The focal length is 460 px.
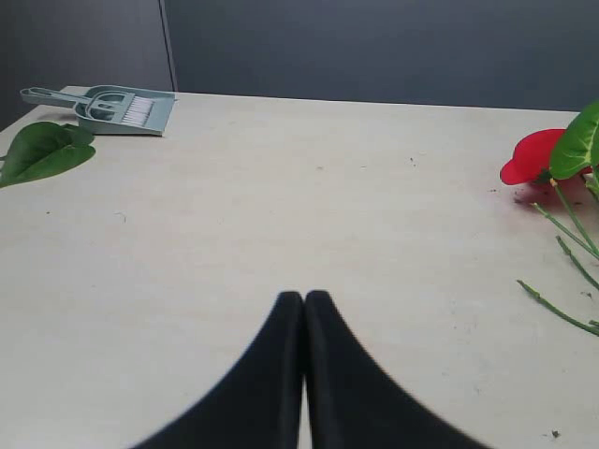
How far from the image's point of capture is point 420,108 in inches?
25.19

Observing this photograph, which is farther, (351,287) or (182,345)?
(351,287)

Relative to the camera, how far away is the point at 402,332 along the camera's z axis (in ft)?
1.06

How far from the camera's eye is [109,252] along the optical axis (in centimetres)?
38.5

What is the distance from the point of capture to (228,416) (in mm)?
66

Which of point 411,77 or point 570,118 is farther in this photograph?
point 411,77

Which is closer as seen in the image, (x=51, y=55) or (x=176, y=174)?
(x=176, y=174)

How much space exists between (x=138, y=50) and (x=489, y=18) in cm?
62.0

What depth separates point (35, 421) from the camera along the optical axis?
10.43 inches

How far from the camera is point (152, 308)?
0.34 metres

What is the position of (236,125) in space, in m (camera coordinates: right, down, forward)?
(-0.079, -0.100, 0.589)

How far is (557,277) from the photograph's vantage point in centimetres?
37.0

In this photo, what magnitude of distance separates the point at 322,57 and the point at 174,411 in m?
0.68

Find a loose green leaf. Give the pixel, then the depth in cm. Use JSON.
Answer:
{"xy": [41, 151], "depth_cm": 50.5}

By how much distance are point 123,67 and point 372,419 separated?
921 mm

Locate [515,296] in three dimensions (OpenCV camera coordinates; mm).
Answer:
(164, 71, 351)

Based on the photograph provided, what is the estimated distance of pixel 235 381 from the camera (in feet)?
0.25

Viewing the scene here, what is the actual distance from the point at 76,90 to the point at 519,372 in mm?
666
